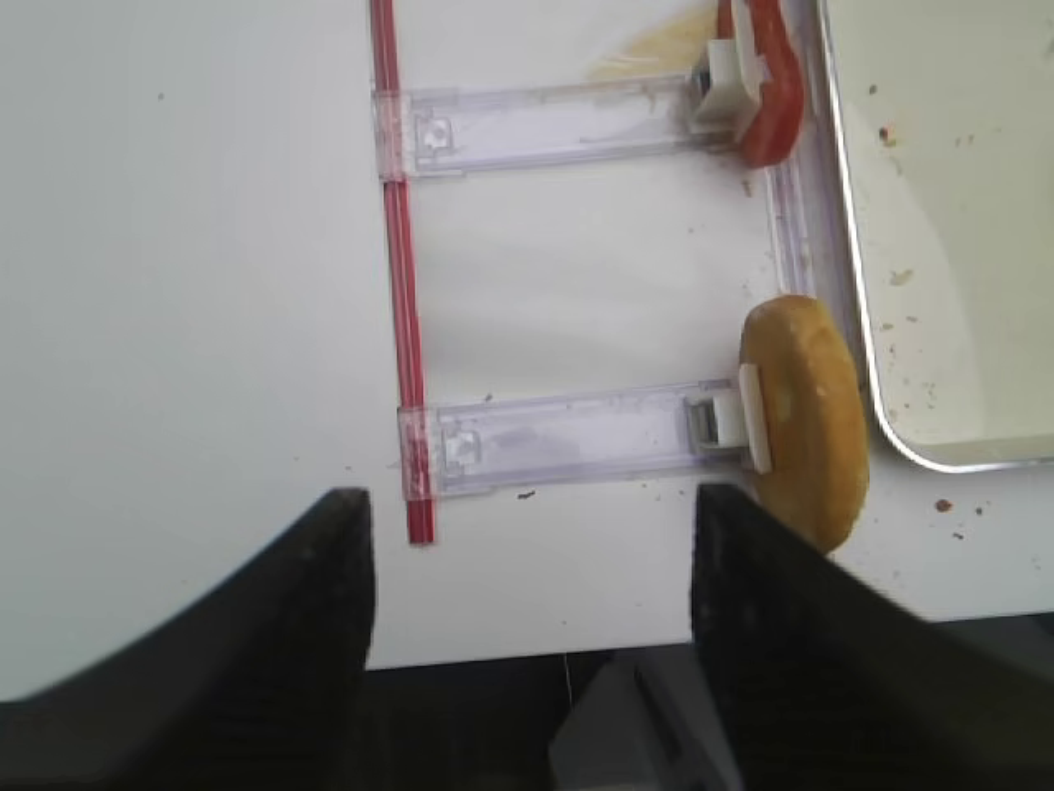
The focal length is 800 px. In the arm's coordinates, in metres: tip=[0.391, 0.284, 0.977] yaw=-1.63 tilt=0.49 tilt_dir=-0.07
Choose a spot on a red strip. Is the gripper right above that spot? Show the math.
Red strip: at (425, 510)
Spot straight below the gripper: (525, 482)
Offset right in the image ≈ -0.041 m
Offset up in the image ≈ -0.010 m
Image right, in the arm's axes = (cos(yaw), sin(yaw)) = (cos(-1.63), sin(-1.63)) = (-0.059, -0.998)
Image up, in the arm's axes = (-sin(yaw), cos(yaw)) = (0.998, -0.059)
Move = offset right × image right + offset up × image up = -0.041 × (-0.059, -0.998) + (-0.010) × (0.998, -0.059) = (-0.008, 0.042) m
Target = tip + move = (0.391, 0.284) + (-0.008, 0.042) = (0.383, 0.326) m
Distance to move = √((-0.008)² + 0.042²) = 0.043 m
Lined up (within 0.02 m)? 0.043 ≥ 0.02, so no
